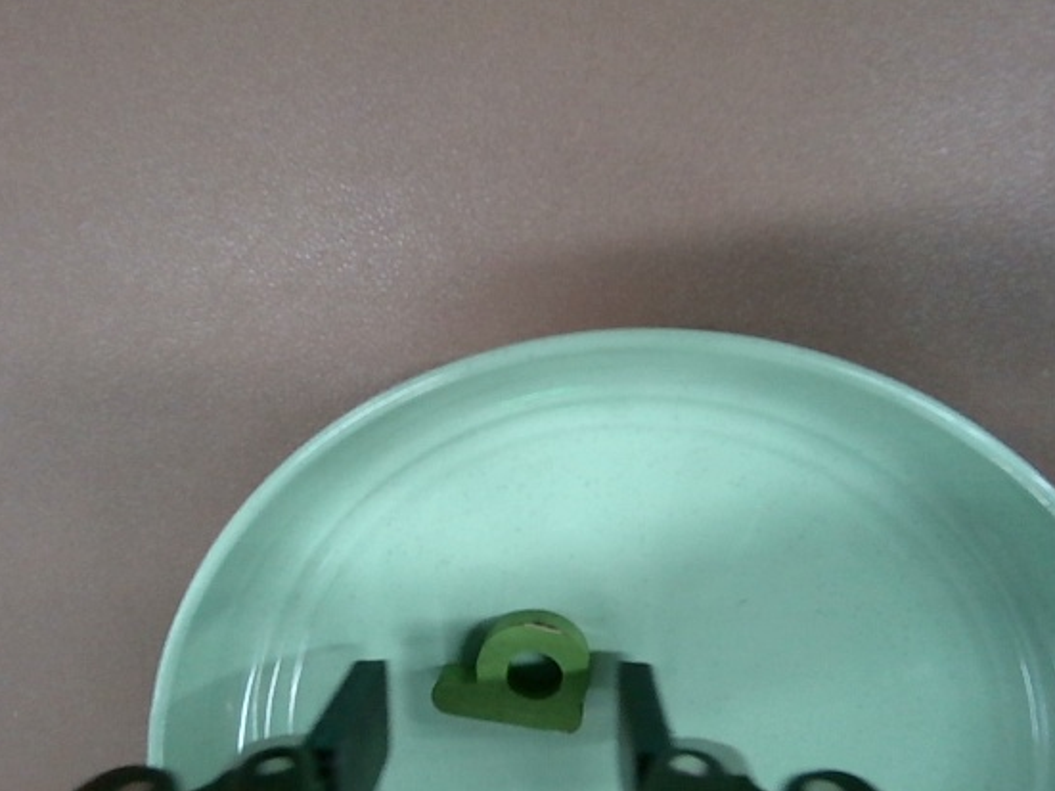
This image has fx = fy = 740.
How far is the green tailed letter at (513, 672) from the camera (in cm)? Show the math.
Actual span ≈ 2.3 cm
Edge pixels: (505, 721), (523, 612)
Span in pixels = √((523 − 505)² + (721 − 612)²) = 110 px
Distance = focal length × actual span ÷ span in pixels = 740 × 2.3 ÷ 110 = 15.5 cm
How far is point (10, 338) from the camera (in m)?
0.162
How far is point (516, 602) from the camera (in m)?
0.160
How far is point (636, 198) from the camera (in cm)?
14.7
